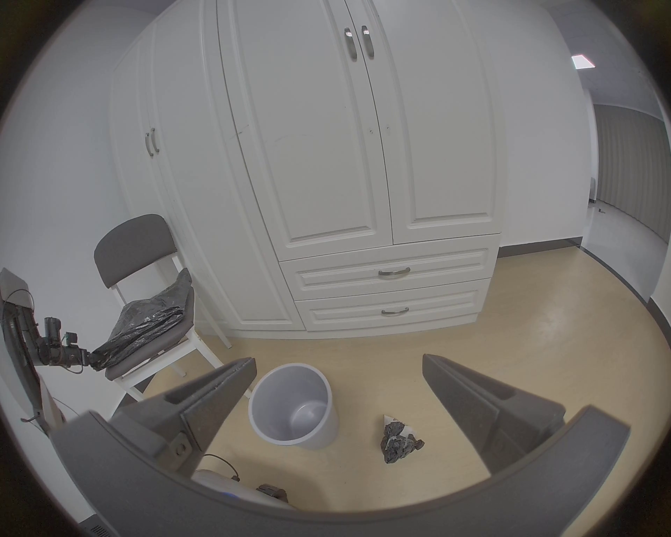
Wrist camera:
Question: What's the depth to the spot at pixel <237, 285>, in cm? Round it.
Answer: around 72 cm

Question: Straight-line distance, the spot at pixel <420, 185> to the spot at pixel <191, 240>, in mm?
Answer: around 869 mm

